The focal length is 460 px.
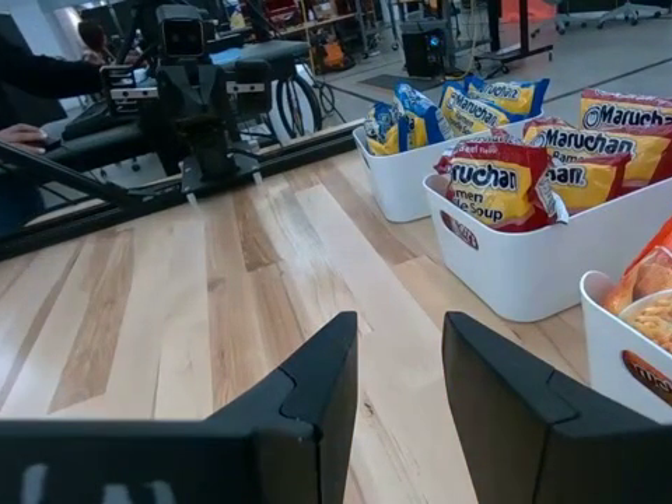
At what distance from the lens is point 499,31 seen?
4.227 m

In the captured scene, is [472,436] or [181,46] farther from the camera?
[181,46]

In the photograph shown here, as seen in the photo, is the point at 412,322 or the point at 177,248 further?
the point at 177,248

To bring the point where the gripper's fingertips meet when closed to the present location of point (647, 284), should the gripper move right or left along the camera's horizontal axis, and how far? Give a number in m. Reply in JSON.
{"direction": "right", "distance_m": 0.130}

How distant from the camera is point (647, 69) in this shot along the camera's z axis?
321.7 centimetres

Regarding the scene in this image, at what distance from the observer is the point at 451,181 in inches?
13.43

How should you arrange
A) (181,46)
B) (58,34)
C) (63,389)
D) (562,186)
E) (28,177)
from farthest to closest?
1. (58,34)
2. (28,177)
3. (181,46)
4. (63,389)
5. (562,186)

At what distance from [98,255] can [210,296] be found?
0.829 ft

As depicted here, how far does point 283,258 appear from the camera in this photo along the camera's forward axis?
1.632ft

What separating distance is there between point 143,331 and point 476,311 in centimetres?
30.9

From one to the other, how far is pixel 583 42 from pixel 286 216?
4.694 m

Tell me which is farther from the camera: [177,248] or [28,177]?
[28,177]

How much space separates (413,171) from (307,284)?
163mm

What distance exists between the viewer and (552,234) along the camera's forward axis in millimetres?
286

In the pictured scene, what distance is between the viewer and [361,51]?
4899 millimetres

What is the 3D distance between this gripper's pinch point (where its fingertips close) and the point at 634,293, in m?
0.162

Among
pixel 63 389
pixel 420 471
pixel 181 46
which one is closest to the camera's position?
pixel 420 471

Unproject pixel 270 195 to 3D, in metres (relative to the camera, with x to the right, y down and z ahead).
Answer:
(-0.095, -0.083, 0.669)

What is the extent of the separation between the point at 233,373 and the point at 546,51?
15.711ft

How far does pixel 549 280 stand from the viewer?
0.307m

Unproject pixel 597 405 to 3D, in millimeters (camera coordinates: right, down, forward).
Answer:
(36, 21, 60)

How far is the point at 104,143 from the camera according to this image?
1099mm

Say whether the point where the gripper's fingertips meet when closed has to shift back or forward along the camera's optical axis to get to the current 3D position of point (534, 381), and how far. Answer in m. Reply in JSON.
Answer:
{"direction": "back", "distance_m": 0.040}

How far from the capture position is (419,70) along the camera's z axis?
4.289 meters

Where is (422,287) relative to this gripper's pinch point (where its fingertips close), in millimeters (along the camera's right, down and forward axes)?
(60, 12, 281)

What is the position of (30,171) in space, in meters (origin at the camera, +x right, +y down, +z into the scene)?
(-0.436, -0.115, 0.659)
